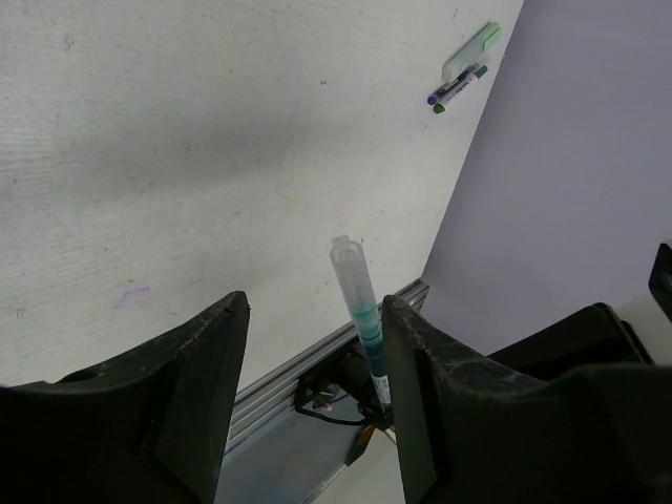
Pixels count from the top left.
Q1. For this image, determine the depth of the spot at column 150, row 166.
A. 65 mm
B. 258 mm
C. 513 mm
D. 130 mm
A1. B.

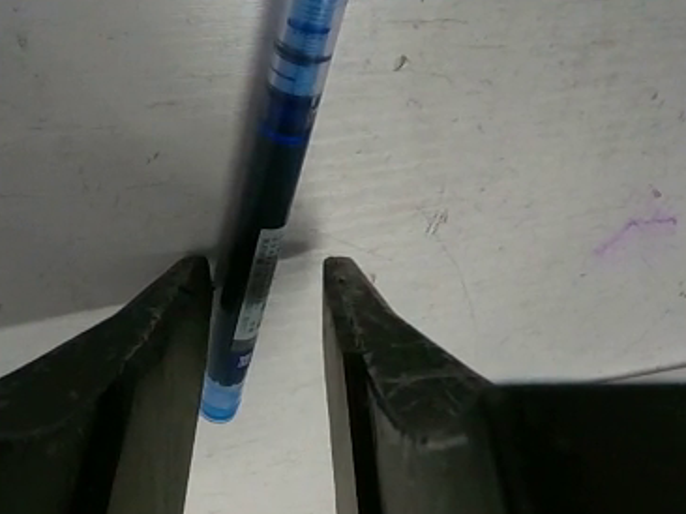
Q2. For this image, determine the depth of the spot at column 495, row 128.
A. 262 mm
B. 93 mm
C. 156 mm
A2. C.

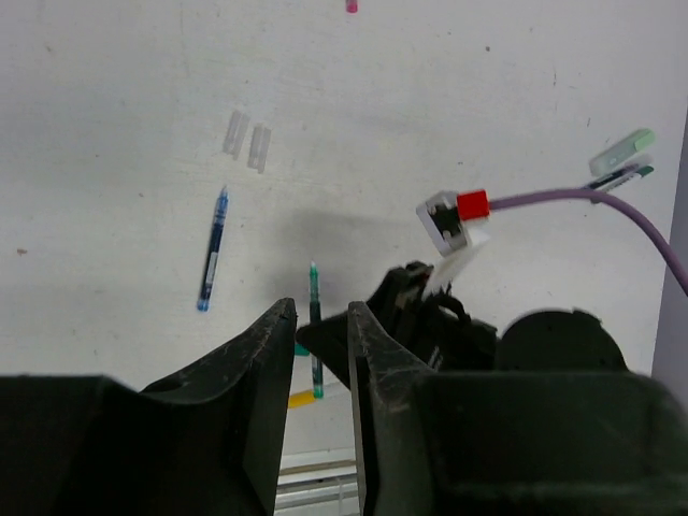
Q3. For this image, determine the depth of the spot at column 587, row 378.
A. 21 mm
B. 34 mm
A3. B.

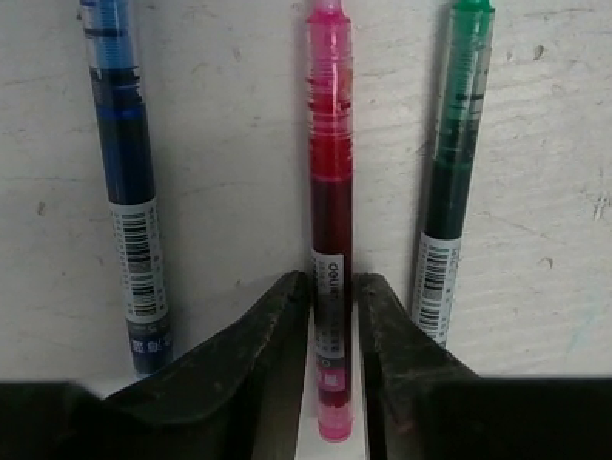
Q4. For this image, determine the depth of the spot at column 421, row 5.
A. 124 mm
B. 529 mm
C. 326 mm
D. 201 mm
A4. A.

